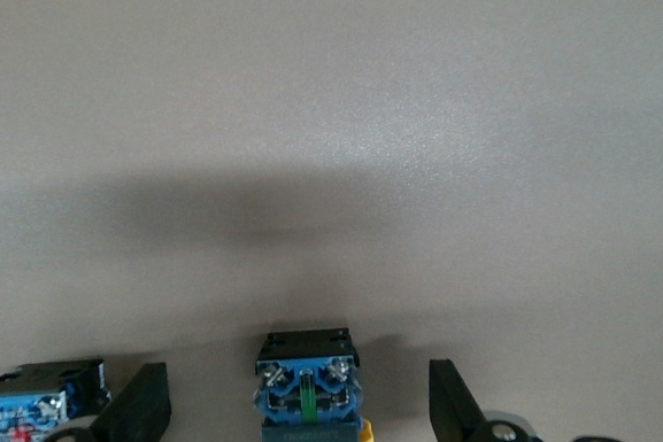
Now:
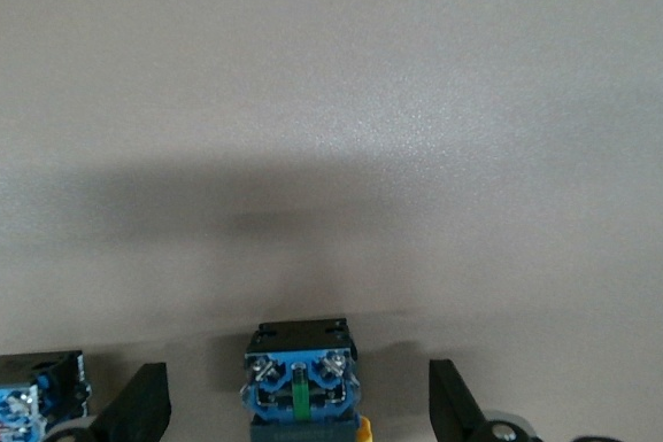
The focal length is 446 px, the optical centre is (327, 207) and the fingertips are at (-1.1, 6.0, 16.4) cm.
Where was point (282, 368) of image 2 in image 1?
[291, 374]
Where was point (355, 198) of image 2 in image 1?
[356, 217]
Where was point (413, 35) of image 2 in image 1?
[409, 67]
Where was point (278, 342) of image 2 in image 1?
[287, 350]
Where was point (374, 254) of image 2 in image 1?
[373, 267]
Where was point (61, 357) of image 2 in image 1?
[84, 365]
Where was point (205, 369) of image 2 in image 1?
[217, 375]
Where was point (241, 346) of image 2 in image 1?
[252, 353]
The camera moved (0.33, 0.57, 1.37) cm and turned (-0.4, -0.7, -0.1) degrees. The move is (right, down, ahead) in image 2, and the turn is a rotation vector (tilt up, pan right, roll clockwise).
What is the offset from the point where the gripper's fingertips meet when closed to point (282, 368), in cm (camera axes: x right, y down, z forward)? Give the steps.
Same point in image 1: (291, 374)
Lens distortion: small
With the camera's turn undone = (291, 374) rotated by (0.4, 0.7, 0.1) degrees = (296, 370)
Parallax in x = 296 - 282 = 14 px
Pixels from centre = 296 - 327 = -31 px
Depth = (focal length * move right - pixels from centre * move ahead) / parallax = (446 * 0.33 - (-31) * 1.37) / 14 = (147.18 - (-42.47)) / 14 = 189.65 / 14 = 13.5 cm
Right of the camera = (x - centre x) * depth / focal length = (282 - 327) * 13.5 / 446 = -1.4 cm
Down from the camera = (y - centre y) * depth / focal length = (368 - 207) * 13.5 / 446 = 4.9 cm
Offset = (right, down, depth) - fingertips = (-1.4, 4.9, 13.5) - (-1.1, 6.0, 16.4) = (-0.3, -1.1, -2.9) cm
Would closing now pinch that exact spot? maybe
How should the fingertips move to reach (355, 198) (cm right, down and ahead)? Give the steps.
Same point in image 1: (356, 217)
Lens distortion: small
With the camera's turn undone = (356, 217) rotated by (0.4, 0.7, 0.1) degrees = (361, 214)
Parallax in y = 214 - 198 = 16 px
Pixels from centre = 214 - 207 = 7 px
Depth = (focal length * move down - pixels from centre * move ahead) / parallax = (446 * 0.57 - 7 * 1.37) / 16 = (254.22 - 9.59) / 16 = 244.63 / 16 = 15.3 cm
Right of the camera = (x - centre x) * depth / focal length = (355 - 327) * 15.3 / 446 = 1.0 cm
Down from the camera = (y - centre y) * depth / focal length = (198 - 207) * 15.3 / 446 = -0.3 cm
Offset = (right, down, depth) - fingertips = (1.0, -0.3, 15.3) - (-1.1, 6.0, 16.4) = (2.1, -6.3, -1.1) cm
Would closing now pinch that exact spot? no
